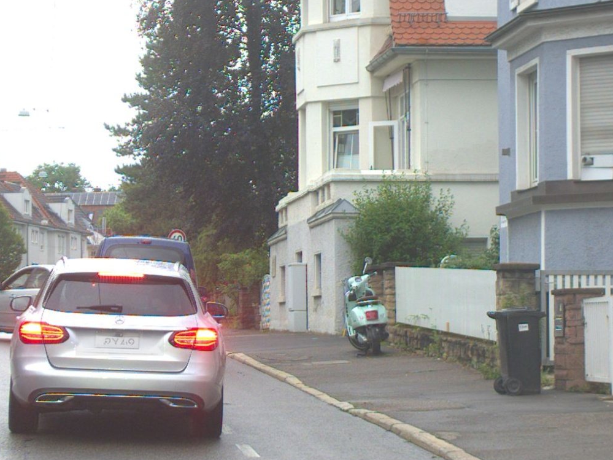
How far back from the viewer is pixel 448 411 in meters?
20.3

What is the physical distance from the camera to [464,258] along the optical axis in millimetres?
33426

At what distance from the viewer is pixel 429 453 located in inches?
651

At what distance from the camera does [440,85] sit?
134 ft

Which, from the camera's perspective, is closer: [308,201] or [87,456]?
[87,456]

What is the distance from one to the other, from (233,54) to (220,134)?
204cm

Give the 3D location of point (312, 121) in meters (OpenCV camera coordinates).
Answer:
(0.13, -2.73, 53.65)

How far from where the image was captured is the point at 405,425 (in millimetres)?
18732

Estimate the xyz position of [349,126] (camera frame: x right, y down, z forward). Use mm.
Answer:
(900, -2165, 44480)

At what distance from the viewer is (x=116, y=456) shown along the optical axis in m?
15.8

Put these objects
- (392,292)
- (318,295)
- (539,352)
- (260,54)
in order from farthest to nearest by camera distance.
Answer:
1. (260,54)
2. (318,295)
3. (392,292)
4. (539,352)

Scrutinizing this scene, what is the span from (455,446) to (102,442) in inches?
109

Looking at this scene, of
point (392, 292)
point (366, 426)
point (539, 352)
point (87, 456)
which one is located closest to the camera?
point (87, 456)

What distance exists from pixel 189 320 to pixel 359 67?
91.9 feet

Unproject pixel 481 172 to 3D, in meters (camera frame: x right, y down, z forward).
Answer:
(3.39, -1.10, 40.87)

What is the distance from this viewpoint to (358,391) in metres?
23.9

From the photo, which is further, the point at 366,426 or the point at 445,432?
the point at 366,426

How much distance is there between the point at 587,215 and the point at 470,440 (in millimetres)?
10643

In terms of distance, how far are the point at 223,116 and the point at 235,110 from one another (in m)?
0.84

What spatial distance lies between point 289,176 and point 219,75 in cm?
347

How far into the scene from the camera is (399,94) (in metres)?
43.6

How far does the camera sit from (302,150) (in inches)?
2092

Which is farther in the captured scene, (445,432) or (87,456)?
(445,432)
